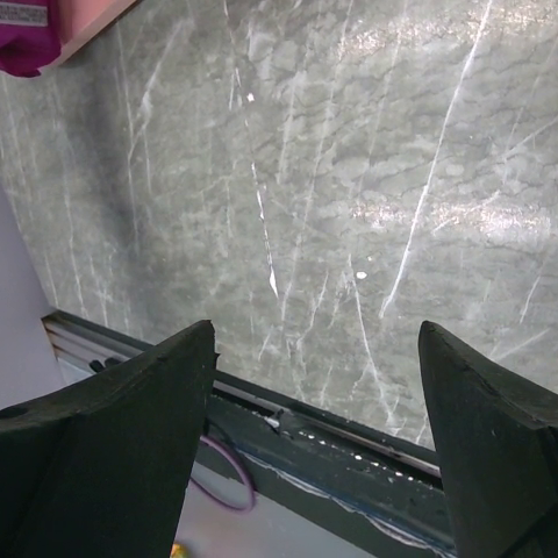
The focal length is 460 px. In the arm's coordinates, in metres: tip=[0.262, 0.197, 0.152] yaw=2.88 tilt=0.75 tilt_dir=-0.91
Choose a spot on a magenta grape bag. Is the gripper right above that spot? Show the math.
Magenta grape bag: at (12, 37)
Where the gripper would land: (478, 220)
Error right in the picture ≈ -0.340 m
Error up in the picture ≈ 0.096 m
Picture right, in the arm's axes = (cos(yaw), sin(yaw)) = (cos(2.88), sin(2.88)) = (-0.966, 0.259)
Picture up, in the arm's axes = (-sin(yaw), cos(yaw)) = (-0.259, -0.966)
Move = error right × picture right + error up × picture up = -0.340 × (-0.966, 0.259) + 0.096 × (-0.259, -0.966) = (0.304, -0.181) m
Goal = tip + move = (0.262, 0.197) + (0.304, -0.181) = (0.566, 0.016) m
Length of the move = √(0.304² + (-0.181)²) = 0.354 m
Lined up (within 0.02 m)? 0.354 ≥ 0.02, so no
